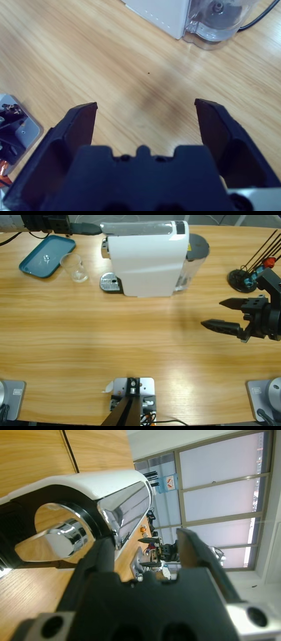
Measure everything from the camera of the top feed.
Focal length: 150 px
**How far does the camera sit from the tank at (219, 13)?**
About 17.6 centimeters.

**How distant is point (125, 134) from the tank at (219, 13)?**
About 20.5 centimeters.

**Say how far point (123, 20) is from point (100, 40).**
About 5.7 centimeters.

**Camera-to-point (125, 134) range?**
About 24.3 centimeters.

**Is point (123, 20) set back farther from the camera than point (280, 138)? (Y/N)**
Y.

